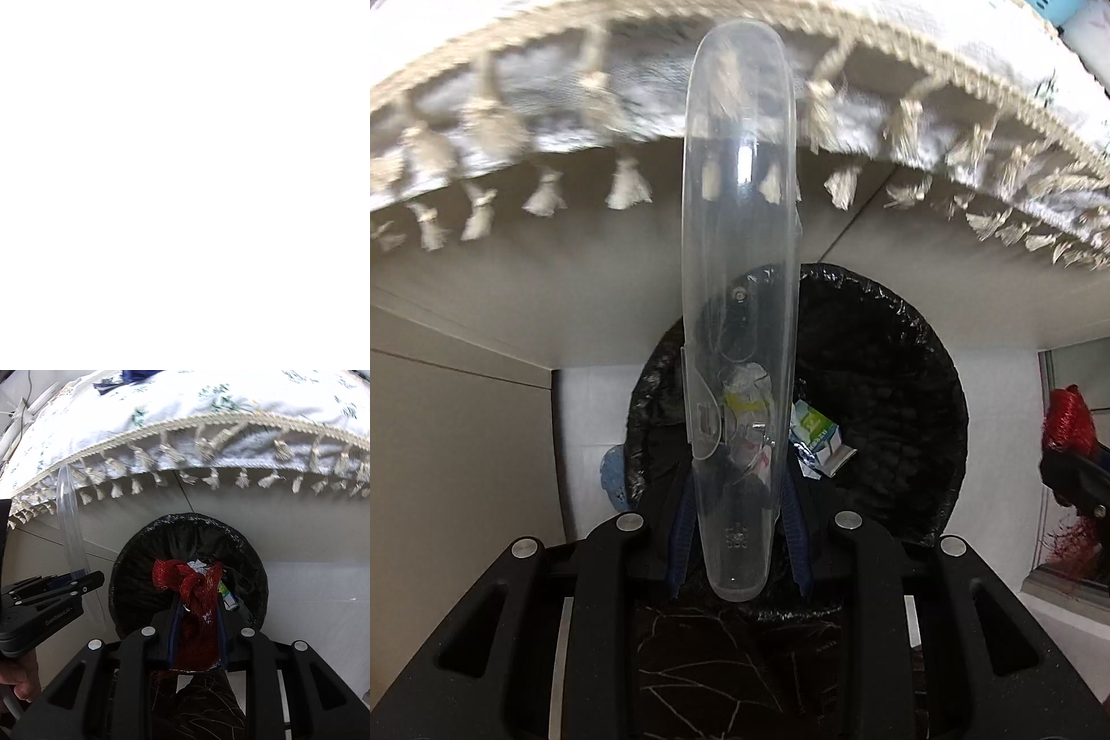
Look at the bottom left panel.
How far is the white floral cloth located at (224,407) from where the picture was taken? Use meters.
0.083m or so.
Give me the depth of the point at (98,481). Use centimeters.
I'd estimate 16.0cm.
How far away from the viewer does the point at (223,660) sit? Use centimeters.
It's roughly 6.5cm from the lens.
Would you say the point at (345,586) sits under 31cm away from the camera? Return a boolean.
false
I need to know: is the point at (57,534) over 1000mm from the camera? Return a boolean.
false
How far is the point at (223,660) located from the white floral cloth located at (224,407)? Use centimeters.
I'd say 14.4cm.
